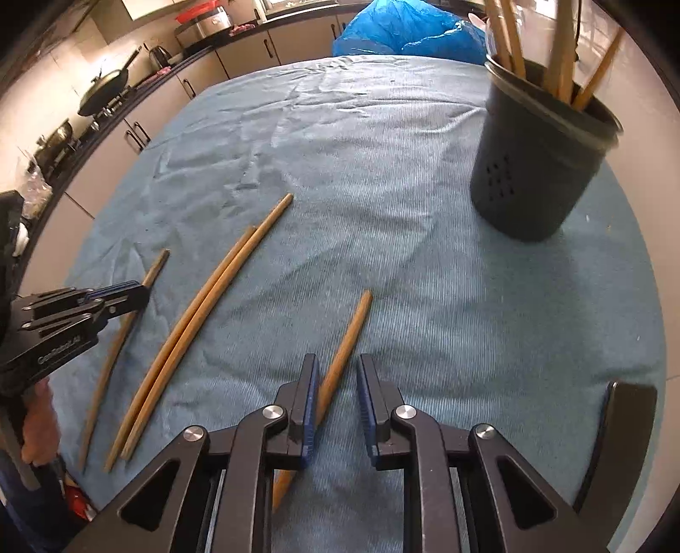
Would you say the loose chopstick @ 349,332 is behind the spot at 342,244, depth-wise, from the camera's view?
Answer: No
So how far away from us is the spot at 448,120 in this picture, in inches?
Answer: About 7.6 inches
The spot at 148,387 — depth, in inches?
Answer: About 5.4 inches
